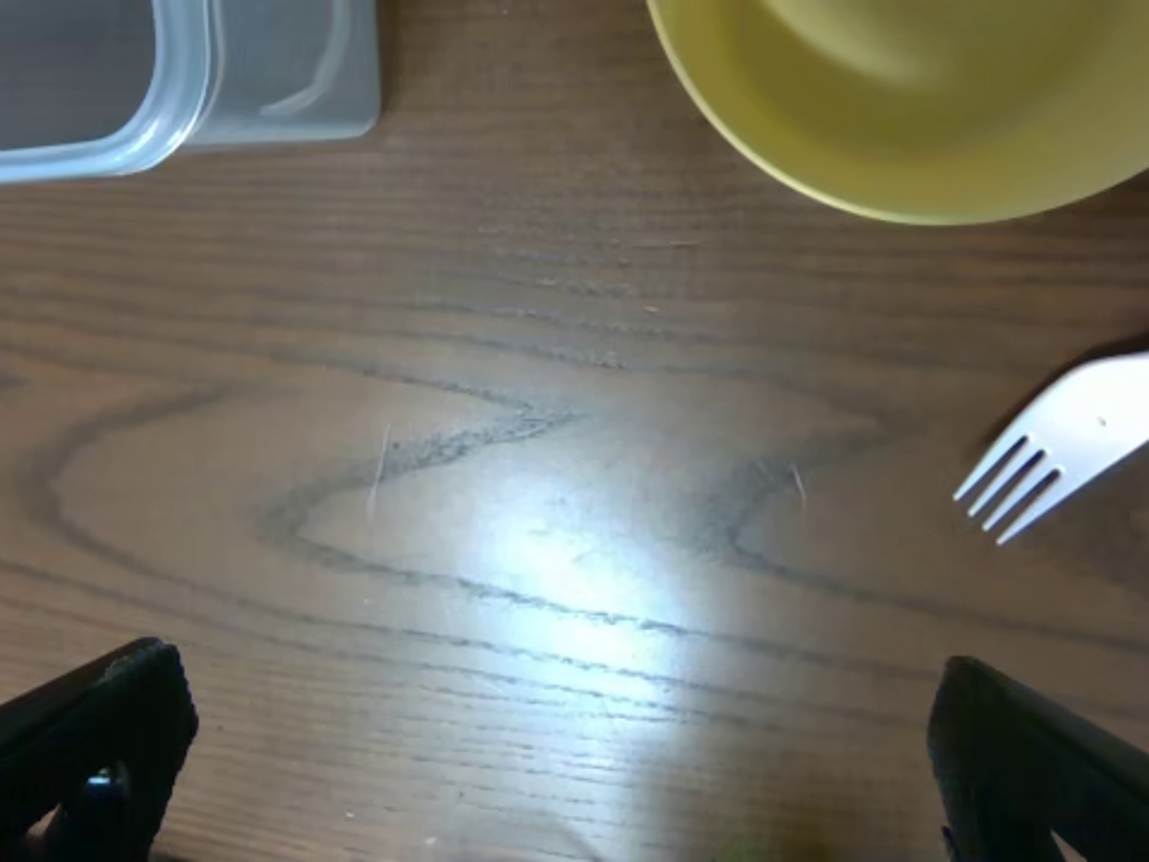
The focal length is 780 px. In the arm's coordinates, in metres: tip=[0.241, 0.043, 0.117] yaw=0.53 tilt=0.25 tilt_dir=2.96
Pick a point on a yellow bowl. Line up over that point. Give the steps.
Yellow bowl: pixel (941, 111)
Going straight down, the gripper lands at: (639, 431)
Error right in the picture ≈ 0.068 m
Error up in the picture ≈ 0.083 m
Picture right, in the arm's axes = (cos(yaw), sin(yaw)) = (cos(0.53), sin(0.53)) = (0.863, 0.506)
Picture up, in the arm's axes = (-sin(yaw), cos(yaw)) = (-0.506, 0.863)
Move = error right · picture right + error up · picture up = 0.068 · (0.863, 0.506) + 0.083 · (-0.506, 0.863) = (0.017, 0.106) m
Target = tip + move = (0.241, 0.043) + (0.017, 0.106) = (0.258, 0.149) m
Distance to move = √(0.017² + 0.106²) = 0.107 m
Already lined up (within 0.02 m)? 0.107 ≥ 0.02, so no
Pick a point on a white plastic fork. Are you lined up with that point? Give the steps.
White plastic fork: pixel (1116, 398)
Going straight down, the gripper lands at: (639, 431)
Error right in the picture ≈ 0.115 m
Error up in the picture ≈ 0.017 m
Picture right, in the arm's axes = (cos(yaw), sin(yaw)) = (cos(0.53), sin(0.53)) = (0.863, 0.506)
Picture up, in the arm's axes = (-sin(yaw), cos(yaw)) = (-0.506, 0.863)
Move = error right · picture right + error up · picture up = 0.115 · (0.863, 0.506) + 0.017 · (-0.506, 0.863) = (0.091, 0.073) m
Target = tip + move = (0.241, 0.043) + (0.091, 0.073) = (0.332, 0.116) m
Distance to move = √(0.091² + 0.073²) = 0.117 m
Lined up (within 0.02 m)? 0.117 ≥ 0.02, so no
